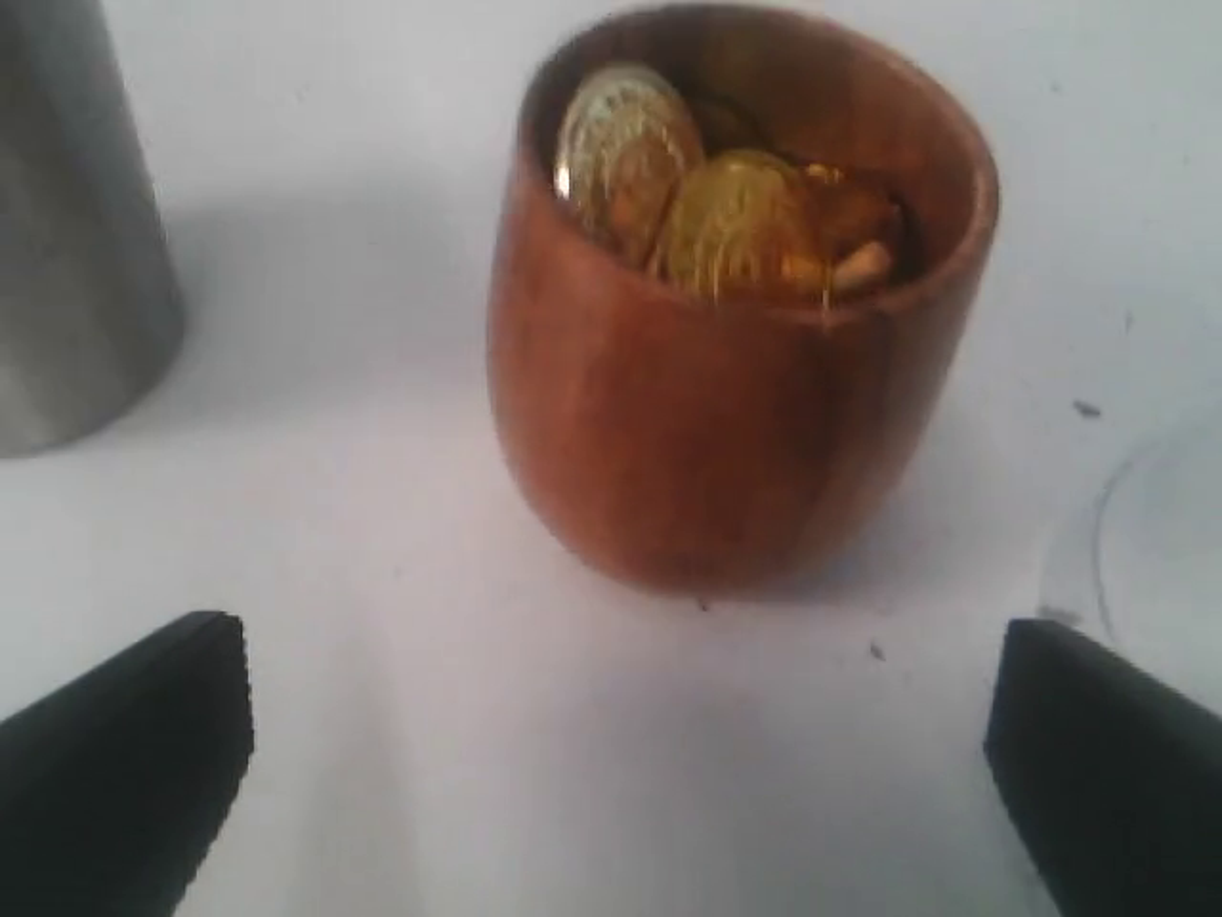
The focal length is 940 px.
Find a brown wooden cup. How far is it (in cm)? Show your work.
Location: (701, 449)
Endpoints: (496, 260), (956, 341)
Span in the image = sqrt((956 - 496)^2 + (341 - 260)^2) = 467 px
Real span: about 6.4 cm
Distance from the camera = focal length * real span / span in the image = 940 * 6.4 / 467 = 12.9 cm
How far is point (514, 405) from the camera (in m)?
0.136
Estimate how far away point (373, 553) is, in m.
0.171
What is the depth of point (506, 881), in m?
0.141
